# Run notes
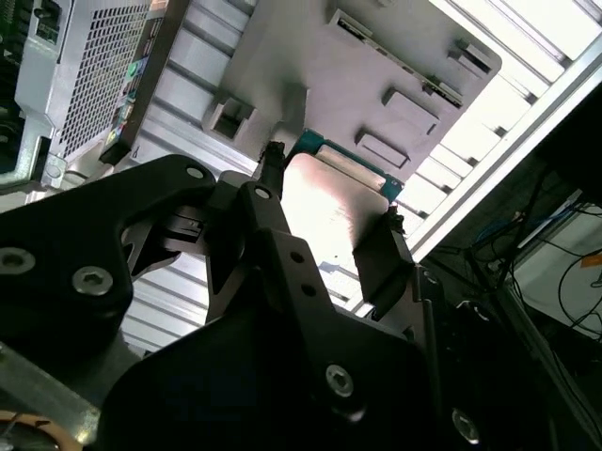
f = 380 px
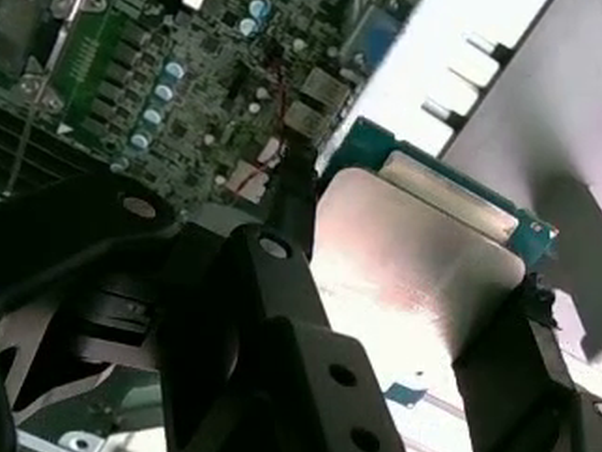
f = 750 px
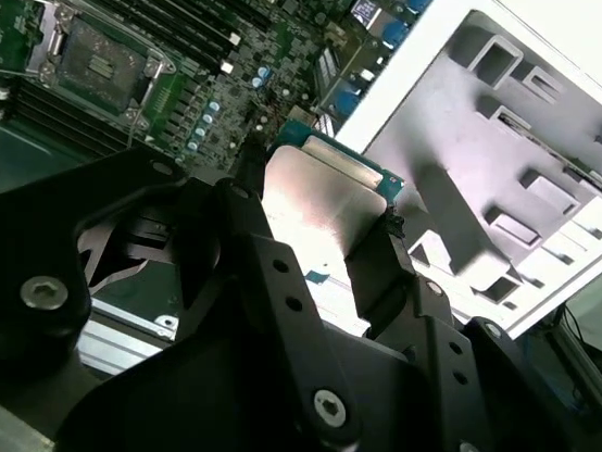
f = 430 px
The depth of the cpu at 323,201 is 6 inches.
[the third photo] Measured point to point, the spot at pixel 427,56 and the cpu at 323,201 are 4 inches apart.
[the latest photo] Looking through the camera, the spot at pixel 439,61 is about 14 inches away.
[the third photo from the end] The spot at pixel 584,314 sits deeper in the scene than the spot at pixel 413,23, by 45 inches.
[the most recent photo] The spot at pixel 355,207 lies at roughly 6 inches from the camera.
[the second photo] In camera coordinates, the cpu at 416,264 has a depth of 6 inches.
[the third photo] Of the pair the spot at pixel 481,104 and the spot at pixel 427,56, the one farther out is the spot at pixel 481,104.
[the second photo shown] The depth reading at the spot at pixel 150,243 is 4 inches.
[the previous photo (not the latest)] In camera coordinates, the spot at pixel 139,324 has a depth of 4 inches.
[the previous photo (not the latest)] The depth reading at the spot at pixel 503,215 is 5 inches.
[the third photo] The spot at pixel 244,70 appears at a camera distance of 13 inches.
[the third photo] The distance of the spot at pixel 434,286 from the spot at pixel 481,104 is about 12 inches.
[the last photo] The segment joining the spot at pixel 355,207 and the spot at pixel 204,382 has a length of 4 inches.
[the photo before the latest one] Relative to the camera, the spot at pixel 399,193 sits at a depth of 5 inches.
